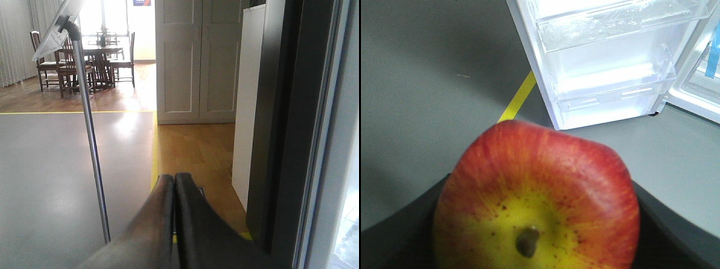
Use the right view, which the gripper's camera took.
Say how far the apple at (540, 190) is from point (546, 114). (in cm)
113.1cm
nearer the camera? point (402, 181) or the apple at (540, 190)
the apple at (540, 190)
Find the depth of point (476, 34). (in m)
1.458m
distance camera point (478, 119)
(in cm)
125.7cm
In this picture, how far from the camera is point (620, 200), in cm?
8.8cm
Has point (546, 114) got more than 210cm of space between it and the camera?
no
